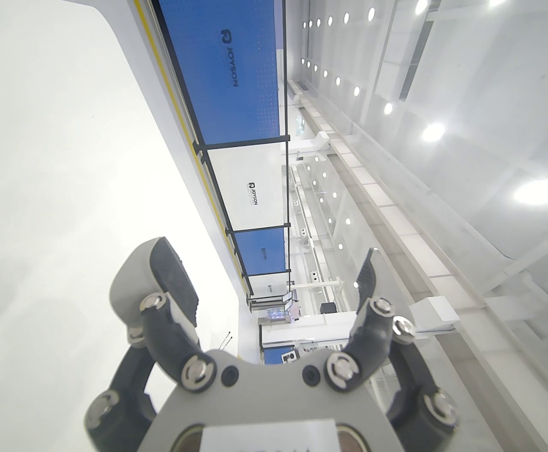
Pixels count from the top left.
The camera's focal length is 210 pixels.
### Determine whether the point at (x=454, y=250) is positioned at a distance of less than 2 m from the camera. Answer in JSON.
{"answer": false}

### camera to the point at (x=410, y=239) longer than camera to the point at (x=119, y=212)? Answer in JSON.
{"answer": true}

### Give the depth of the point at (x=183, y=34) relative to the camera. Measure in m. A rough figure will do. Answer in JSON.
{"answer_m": 1.4}

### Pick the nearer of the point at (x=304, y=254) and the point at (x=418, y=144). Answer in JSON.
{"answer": "point at (x=418, y=144)"}

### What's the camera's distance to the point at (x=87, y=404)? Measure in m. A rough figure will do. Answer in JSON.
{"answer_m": 0.2}

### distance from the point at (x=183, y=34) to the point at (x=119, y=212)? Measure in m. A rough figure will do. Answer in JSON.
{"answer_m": 1.9}

